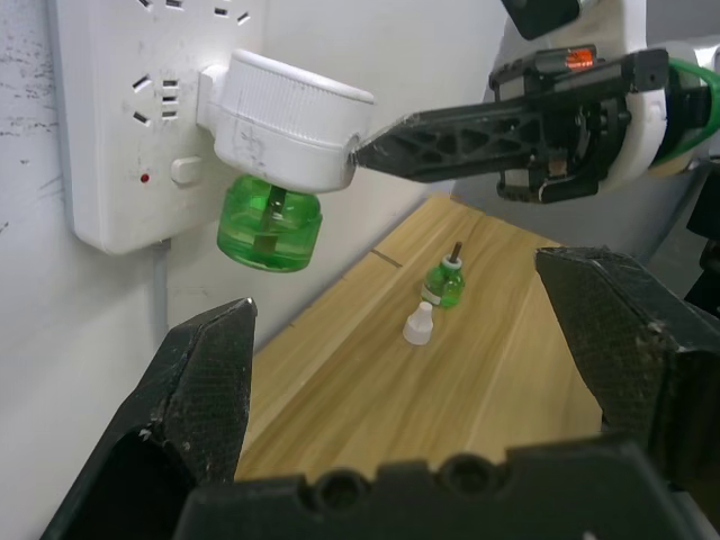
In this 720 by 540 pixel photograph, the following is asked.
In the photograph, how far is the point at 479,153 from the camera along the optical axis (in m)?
0.170

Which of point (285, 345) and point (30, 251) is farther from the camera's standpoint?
point (285, 345)

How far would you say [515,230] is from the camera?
0.664 m

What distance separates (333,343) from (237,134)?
25.1 centimetres

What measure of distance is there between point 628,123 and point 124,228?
0.668 ft

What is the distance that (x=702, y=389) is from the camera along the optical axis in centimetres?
6.0

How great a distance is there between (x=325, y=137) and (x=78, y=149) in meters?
0.086

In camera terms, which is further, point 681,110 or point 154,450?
point 681,110

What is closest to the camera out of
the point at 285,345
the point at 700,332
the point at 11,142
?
the point at 700,332

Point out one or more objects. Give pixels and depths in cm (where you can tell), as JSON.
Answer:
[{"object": "see-through green bottle", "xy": [268, 219]}, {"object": "spare bottle", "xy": [442, 281], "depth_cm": 44.3}]

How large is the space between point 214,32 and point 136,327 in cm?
15.8

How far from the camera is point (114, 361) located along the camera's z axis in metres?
0.240

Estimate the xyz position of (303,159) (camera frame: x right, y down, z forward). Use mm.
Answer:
(-21, -39, 157)

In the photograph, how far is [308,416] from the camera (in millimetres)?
317

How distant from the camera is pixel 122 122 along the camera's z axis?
151 millimetres

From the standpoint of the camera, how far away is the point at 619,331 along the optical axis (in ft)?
0.236

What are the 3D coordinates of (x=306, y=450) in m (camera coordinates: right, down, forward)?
(-0.037, 0.122, 0.297)

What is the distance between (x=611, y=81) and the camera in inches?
6.32
